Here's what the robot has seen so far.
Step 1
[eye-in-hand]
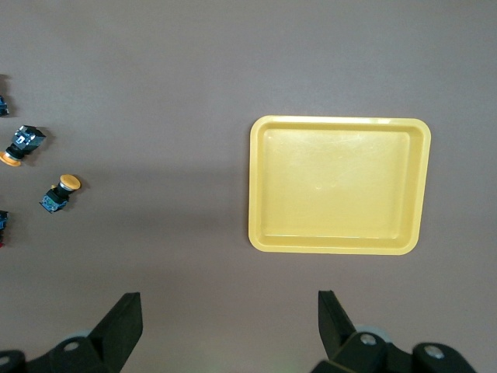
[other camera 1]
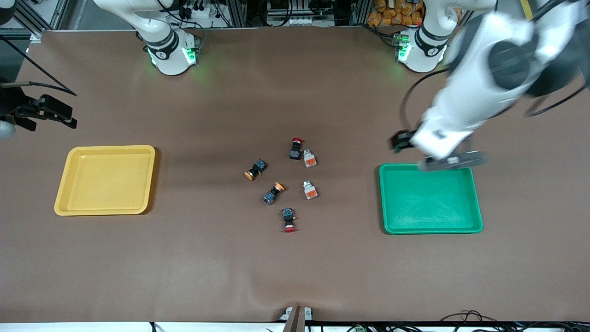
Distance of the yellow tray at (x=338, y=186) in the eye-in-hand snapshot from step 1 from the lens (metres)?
Roughly 0.596 meters.
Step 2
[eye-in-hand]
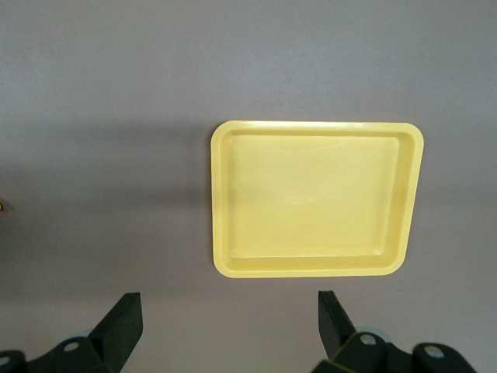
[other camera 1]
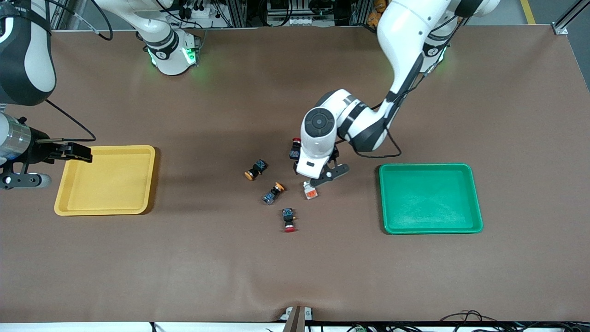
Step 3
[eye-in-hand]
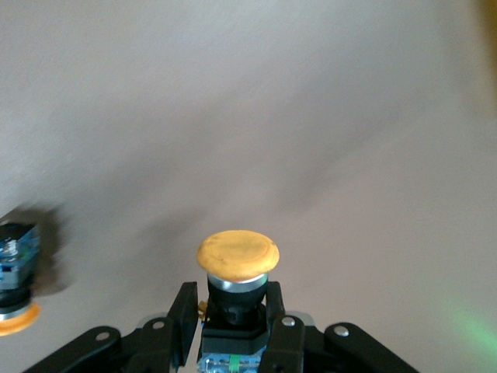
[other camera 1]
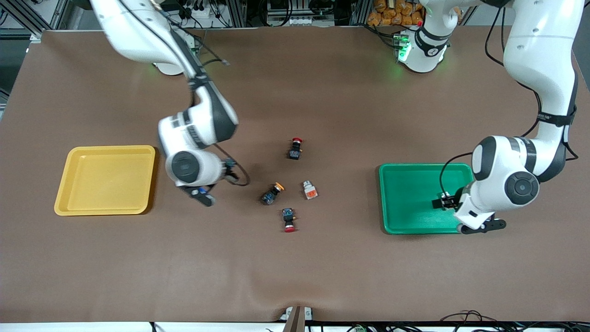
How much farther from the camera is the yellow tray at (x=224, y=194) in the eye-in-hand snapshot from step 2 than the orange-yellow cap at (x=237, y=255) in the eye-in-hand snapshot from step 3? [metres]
0.353 meters.
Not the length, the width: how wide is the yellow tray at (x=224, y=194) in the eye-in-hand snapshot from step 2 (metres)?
Roughly 0.335 meters.
